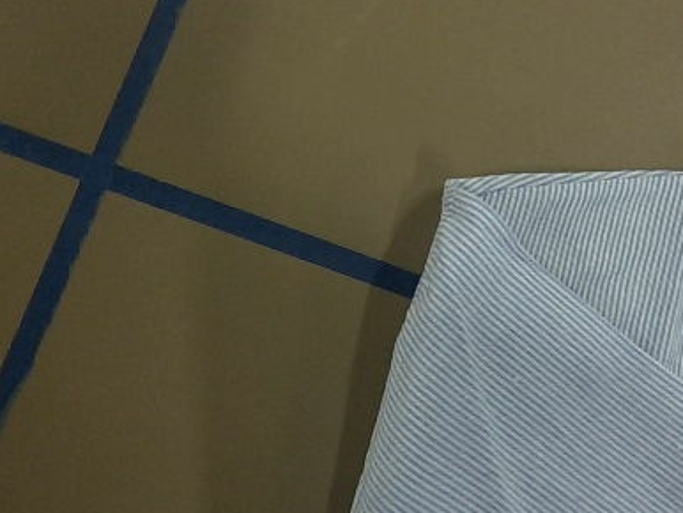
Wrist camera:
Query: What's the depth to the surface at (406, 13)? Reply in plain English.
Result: In this image, the depth of the surface at (406, 13) is roughly 0.327 meters.
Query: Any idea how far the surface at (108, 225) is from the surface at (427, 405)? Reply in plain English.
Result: Measured point to point, the surface at (108, 225) and the surface at (427, 405) are 0.135 meters apart.
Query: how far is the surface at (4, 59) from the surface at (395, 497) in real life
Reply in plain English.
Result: Measured point to point, the surface at (395, 497) and the surface at (4, 59) are 0.217 meters apart.
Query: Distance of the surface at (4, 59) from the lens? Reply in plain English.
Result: Along the camera's viewing axis, the surface at (4, 59) is 0.313 meters out.
